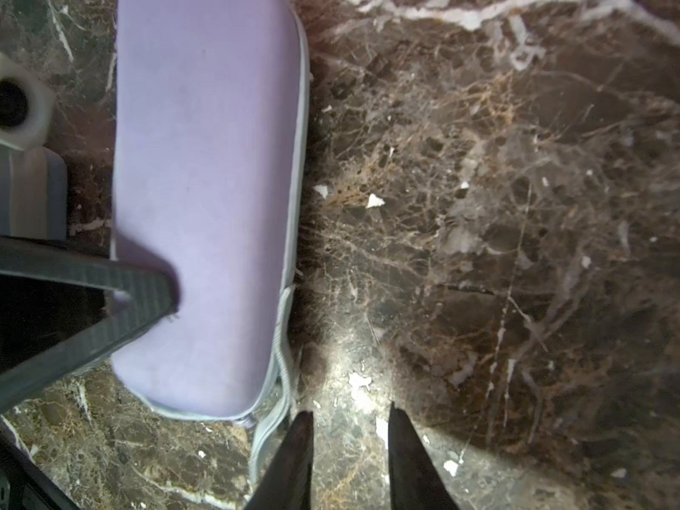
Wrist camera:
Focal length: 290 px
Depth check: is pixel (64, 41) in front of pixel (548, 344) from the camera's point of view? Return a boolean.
false
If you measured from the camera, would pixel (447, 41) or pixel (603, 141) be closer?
pixel (603, 141)
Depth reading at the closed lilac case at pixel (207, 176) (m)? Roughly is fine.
0.12
